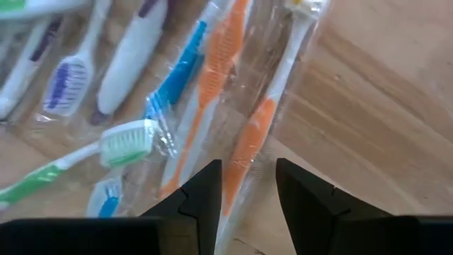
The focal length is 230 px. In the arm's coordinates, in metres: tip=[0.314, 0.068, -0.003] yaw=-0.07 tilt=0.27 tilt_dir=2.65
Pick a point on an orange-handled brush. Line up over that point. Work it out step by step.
Orange-handled brush: at (249, 144)
Where the gripper would land: (254, 162)
Gap right in the picture ~ -0.003 m
Gap up in the picture ~ 0.010 m
Picture right, in the arm's axes = (cos(yaw), sin(yaw)) = (cos(-0.07), sin(-0.07)) = (0.998, -0.070)
Picture up, in the arm's axes = (-sin(yaw), cos(yaw)) = (0.070, 0.998)
Move = gap right * picture right + gap up * picture up = -0.003 * (0.998, -0.070) + 0.010 * (0.070, 0.998) = (-0.002, 0.010) m
Goal = tip + move = (0.314, 0.068) + (-0.002, 0.010) = (0.312, 0.078) m
Distance to move = sqrt((-0.002)**2 + 0.010**2) = 0.010 m
Lined up before the move (within 0.02 m)? 0.010 < 0.02, so yes
